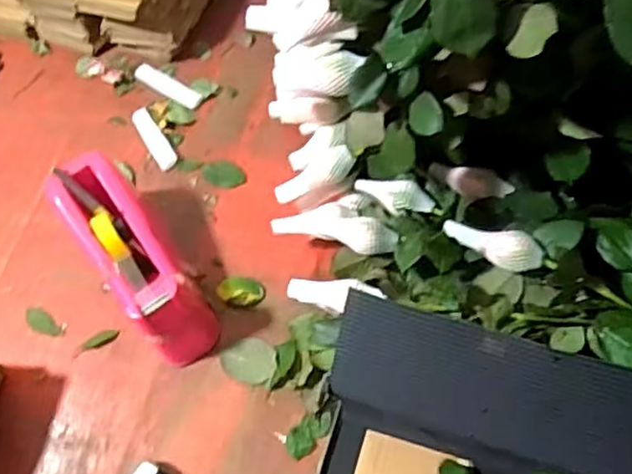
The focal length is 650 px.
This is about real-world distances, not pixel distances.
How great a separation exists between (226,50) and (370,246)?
13.94 inches

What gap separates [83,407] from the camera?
624mm

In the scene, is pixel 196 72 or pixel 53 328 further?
pixel 196 72

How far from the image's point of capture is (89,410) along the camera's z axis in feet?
2.04

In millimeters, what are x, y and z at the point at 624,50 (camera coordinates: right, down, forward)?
(175, -106, 361)

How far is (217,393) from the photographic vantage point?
61.9cm

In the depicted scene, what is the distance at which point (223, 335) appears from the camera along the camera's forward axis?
2.111ft

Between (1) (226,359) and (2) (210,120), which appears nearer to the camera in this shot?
(1) (226,359)

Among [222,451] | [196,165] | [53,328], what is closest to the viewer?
[222,451]

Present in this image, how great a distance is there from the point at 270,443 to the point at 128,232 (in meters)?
0.23

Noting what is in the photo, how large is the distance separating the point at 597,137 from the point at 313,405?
33.7 cm

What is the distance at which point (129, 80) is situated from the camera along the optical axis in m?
0.79

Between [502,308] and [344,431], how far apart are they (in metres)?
0.17

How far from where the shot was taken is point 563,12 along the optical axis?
1.324ft

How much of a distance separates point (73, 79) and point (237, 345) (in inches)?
16.24

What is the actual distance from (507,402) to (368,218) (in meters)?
0.23

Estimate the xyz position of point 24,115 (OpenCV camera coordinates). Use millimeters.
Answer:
(-350, -146, 786)

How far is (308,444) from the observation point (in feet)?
1.93

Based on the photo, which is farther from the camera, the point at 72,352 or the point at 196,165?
the point at 196,165

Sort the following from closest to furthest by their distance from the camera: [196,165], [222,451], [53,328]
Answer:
[222,451], [53,328], [196,165]

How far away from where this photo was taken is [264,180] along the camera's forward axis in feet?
2.38

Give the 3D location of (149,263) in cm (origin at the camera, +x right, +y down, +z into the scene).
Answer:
(-15.6, 2.5, 60.9)

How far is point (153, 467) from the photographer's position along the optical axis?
57.4cm
